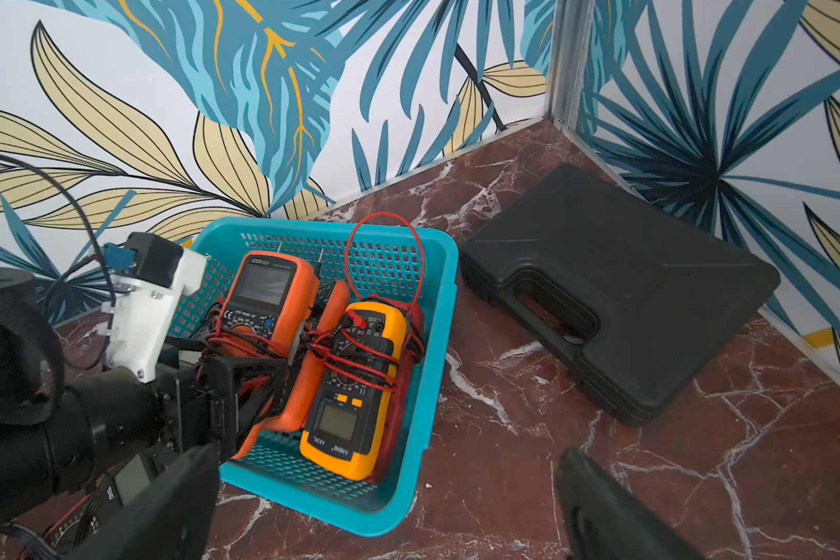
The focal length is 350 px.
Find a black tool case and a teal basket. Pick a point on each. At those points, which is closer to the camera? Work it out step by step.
Black tool case: pixel (651, 289), depth ~ 33.2 cm
Teal basket: pixel (366, 509), depth ~ 26.3 cm
Depths: 26.3 < 33.2
Answer: teal basket
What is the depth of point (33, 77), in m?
0.404
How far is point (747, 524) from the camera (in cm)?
27.9
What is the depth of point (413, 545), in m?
0.324
